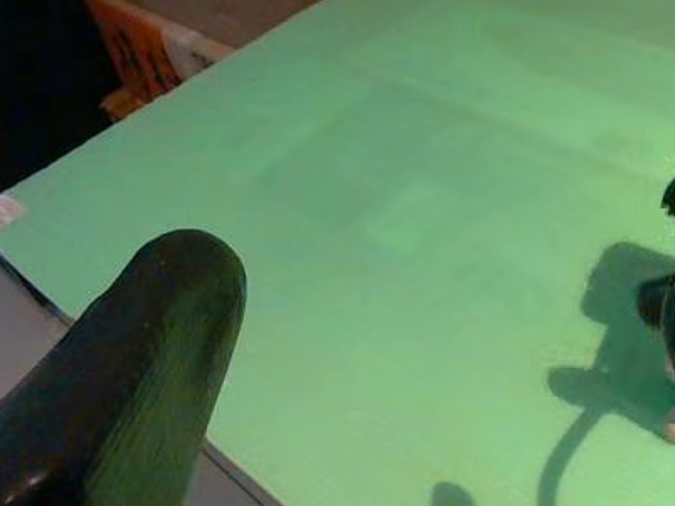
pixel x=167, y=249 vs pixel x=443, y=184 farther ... Pixel x=443, y=184
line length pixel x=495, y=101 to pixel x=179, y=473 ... 35.1 cm
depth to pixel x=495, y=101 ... 39.4 cm
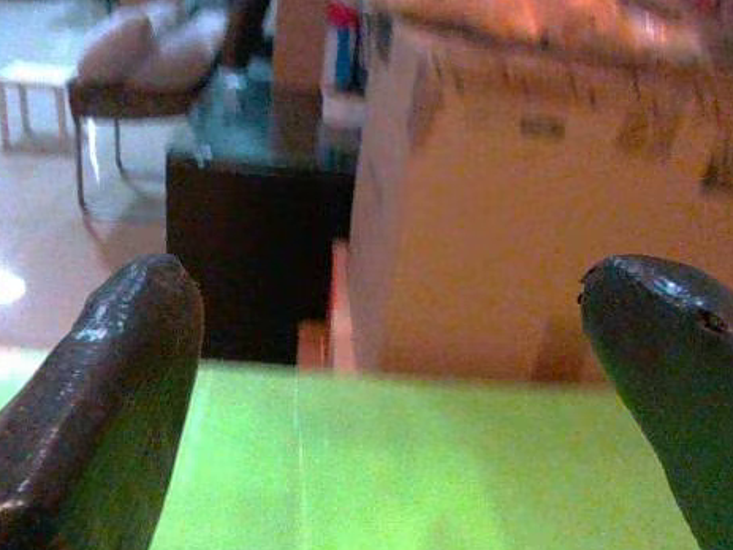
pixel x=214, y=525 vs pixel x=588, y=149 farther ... Pixel x=588, y=149
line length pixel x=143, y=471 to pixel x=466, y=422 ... 42.0 cm
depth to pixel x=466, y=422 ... 47.5 cm
